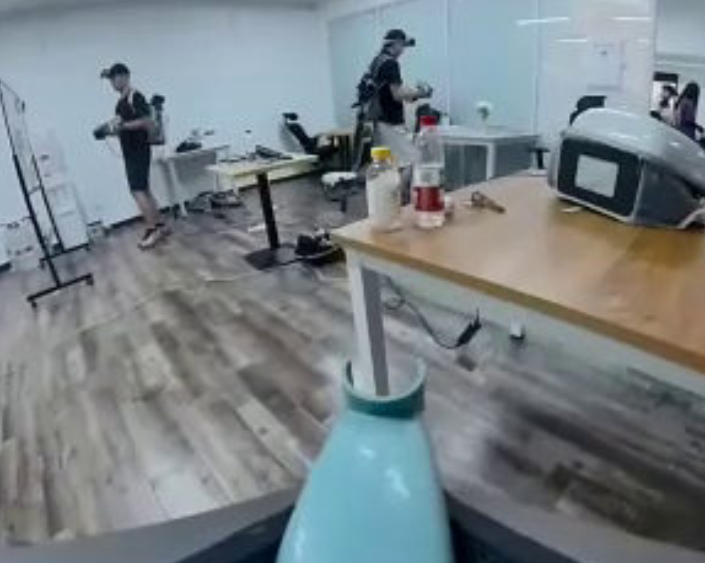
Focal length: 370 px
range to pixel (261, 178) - 261cm
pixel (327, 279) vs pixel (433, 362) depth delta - 92cm
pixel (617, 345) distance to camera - 42cm
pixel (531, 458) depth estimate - 105cm
